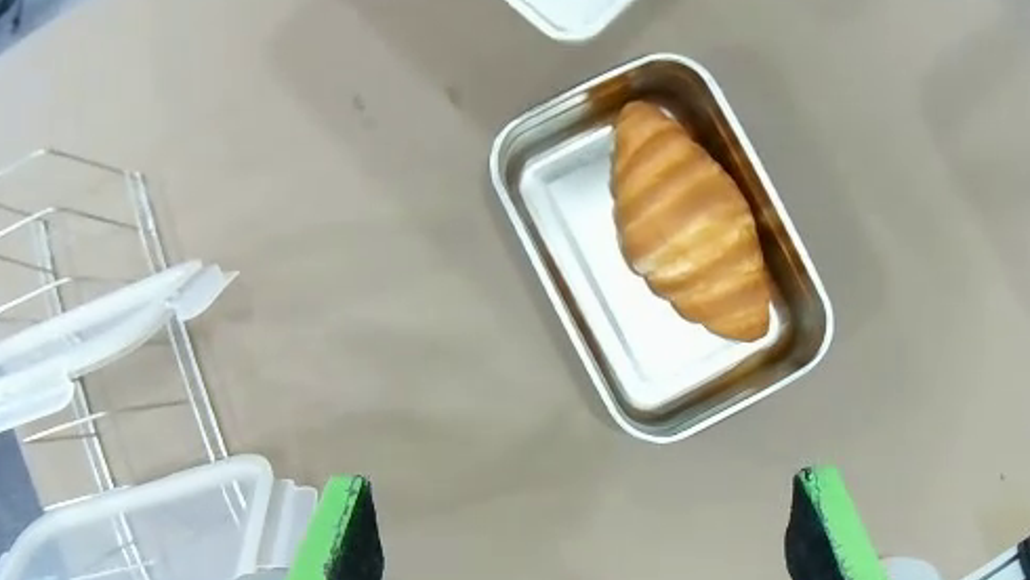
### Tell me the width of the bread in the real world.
7.0 cm

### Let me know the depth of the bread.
39.0 cm

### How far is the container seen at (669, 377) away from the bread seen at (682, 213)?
9.7 cm

